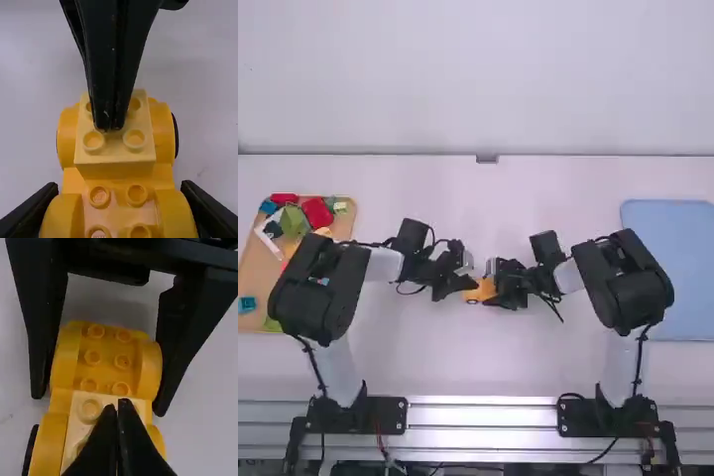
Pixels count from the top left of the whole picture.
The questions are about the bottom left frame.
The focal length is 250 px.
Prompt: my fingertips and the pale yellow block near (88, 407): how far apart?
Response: about 0.015 meters

